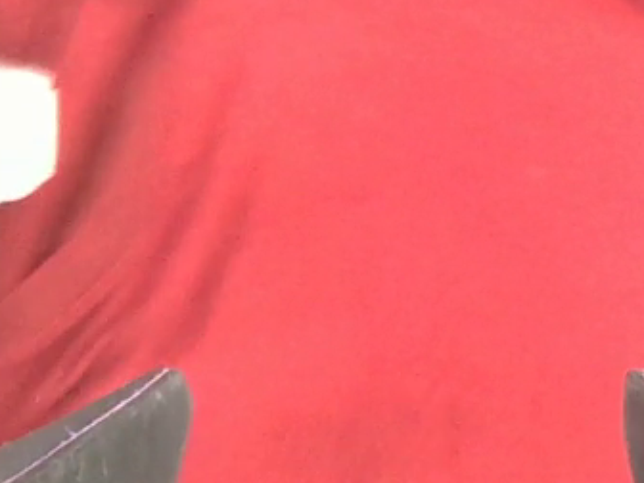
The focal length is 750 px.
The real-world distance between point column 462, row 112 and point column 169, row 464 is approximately 9.2 inches.
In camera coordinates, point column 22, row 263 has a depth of 12.0 inches.
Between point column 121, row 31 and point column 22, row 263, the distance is 3.9 inches.
